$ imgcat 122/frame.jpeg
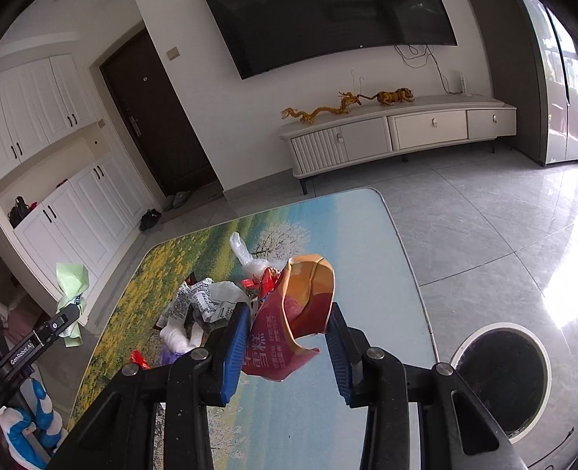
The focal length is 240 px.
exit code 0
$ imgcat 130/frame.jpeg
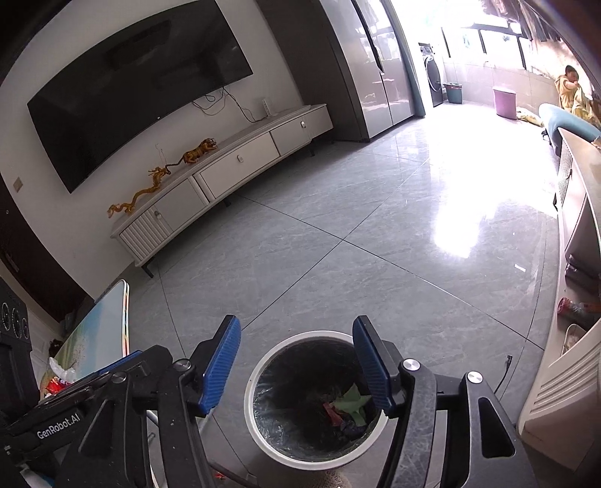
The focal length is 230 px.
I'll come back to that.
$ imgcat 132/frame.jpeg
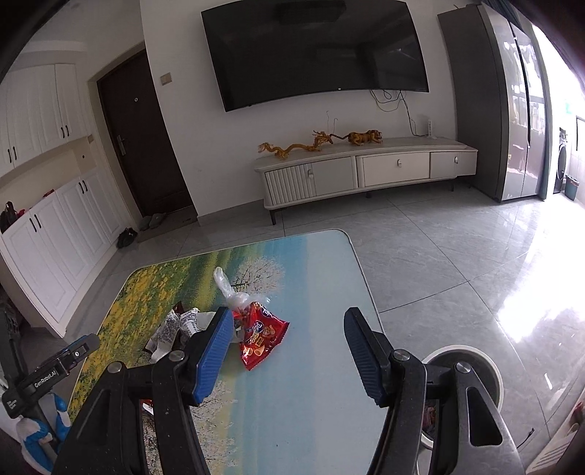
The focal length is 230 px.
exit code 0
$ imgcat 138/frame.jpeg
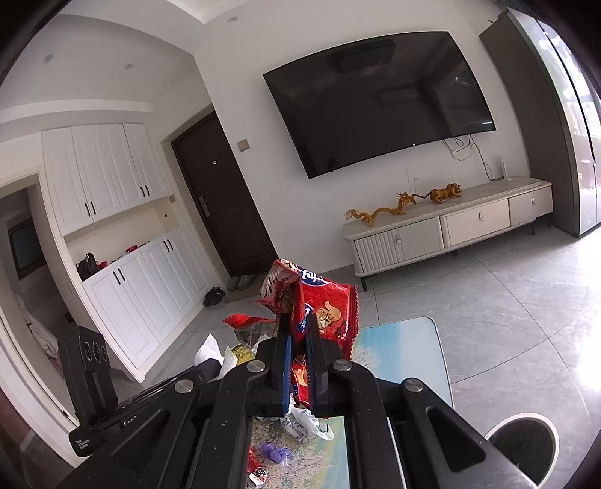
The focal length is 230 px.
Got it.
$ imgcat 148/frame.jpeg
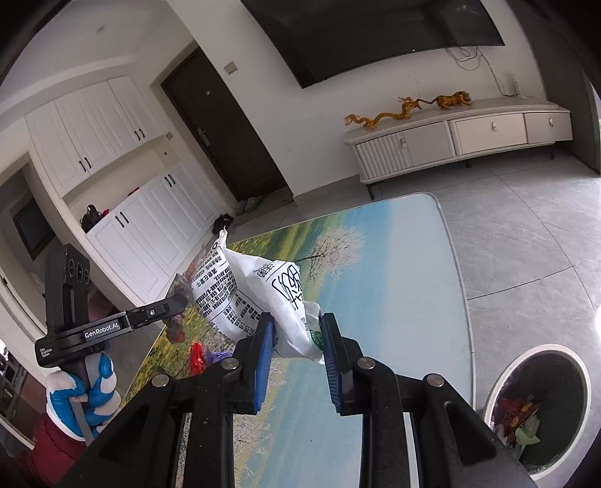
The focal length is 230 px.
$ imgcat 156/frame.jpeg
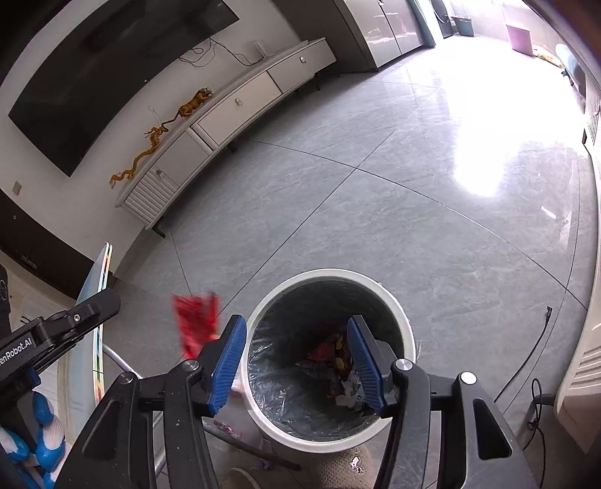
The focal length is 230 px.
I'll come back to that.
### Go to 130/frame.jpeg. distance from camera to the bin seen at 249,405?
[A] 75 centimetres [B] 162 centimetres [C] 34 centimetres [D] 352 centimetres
[C] 34 centimetres

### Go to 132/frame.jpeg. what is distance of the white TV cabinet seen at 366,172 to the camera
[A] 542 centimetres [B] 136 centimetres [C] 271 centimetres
[B] 136 centimetres

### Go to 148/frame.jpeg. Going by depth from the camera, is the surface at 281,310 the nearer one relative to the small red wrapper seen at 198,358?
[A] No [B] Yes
[B] Yes

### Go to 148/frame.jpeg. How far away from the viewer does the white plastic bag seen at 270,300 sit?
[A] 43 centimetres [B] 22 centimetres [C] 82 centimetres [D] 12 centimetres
[D] 12 centimetres

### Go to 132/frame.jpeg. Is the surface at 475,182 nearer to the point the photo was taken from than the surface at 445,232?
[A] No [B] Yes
[A] No

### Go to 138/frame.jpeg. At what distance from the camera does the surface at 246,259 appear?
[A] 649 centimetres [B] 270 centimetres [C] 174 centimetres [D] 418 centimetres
[B] 270 centimetres

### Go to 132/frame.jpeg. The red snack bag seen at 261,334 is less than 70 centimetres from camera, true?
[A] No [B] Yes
[B] Yes

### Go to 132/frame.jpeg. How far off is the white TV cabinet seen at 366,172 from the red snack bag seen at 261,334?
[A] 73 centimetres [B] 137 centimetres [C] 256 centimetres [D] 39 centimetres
[B] 137 centimetres

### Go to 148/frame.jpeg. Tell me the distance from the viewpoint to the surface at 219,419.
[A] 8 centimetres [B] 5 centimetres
[B] 5 centimetres

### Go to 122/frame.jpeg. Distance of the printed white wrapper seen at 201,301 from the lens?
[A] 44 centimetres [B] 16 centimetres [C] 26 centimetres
[C] 26 centimetres

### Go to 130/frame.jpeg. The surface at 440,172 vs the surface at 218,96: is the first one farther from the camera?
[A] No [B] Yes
[A] No

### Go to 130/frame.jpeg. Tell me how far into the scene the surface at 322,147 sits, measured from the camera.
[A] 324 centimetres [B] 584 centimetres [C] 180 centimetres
[C] 180 centimetres

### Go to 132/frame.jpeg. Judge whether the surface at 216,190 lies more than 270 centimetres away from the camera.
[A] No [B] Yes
[A] No

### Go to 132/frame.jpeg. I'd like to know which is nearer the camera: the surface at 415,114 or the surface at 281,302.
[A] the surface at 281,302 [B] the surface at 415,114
[A] the surface at 281,302

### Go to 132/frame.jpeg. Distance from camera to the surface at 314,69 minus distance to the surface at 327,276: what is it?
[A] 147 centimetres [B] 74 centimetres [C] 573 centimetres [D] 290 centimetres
[B] 74 centimetres

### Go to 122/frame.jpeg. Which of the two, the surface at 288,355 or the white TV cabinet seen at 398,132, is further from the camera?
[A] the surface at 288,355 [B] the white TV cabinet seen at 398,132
[B] the white TV cabinet seen at 398,132

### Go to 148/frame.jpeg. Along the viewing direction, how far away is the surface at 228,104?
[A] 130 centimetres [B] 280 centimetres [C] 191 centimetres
[C] 191 centimetres

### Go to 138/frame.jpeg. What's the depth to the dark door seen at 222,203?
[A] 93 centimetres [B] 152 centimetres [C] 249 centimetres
[C] 249 centimetres

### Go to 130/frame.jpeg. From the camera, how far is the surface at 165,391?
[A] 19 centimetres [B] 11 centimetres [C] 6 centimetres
[C] 6 centimetres

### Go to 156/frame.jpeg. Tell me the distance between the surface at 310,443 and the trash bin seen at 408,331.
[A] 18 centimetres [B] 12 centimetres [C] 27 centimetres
[A] 18 centimetres

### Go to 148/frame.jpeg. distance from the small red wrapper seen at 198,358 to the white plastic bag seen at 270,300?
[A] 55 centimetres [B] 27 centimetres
[B] 27 centimetres

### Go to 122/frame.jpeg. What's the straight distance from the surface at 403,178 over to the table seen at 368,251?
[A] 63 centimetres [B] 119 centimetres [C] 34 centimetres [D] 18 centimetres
[B] 119 centimetres

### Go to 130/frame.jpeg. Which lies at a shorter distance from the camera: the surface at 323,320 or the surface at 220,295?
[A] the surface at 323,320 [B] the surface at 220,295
[A] the surface at 323,320

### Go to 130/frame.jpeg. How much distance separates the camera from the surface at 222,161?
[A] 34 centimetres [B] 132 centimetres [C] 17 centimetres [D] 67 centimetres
[B] 132 centimetres

